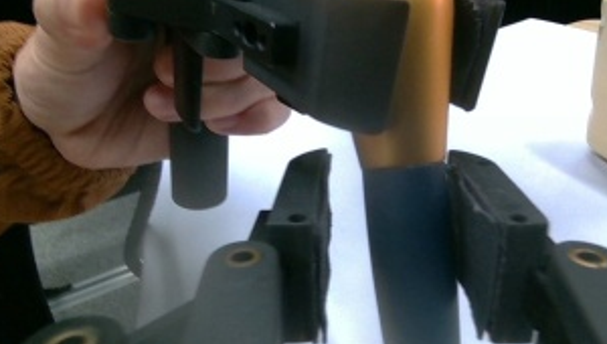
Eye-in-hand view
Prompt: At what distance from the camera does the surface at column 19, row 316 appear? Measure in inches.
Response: 17

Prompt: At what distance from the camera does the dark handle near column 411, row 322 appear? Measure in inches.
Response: 4

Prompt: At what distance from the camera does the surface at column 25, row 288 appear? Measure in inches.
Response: 17

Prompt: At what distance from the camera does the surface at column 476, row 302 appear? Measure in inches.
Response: 3

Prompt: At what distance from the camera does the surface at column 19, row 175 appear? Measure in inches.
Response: 9

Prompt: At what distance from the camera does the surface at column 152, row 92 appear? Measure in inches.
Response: 6

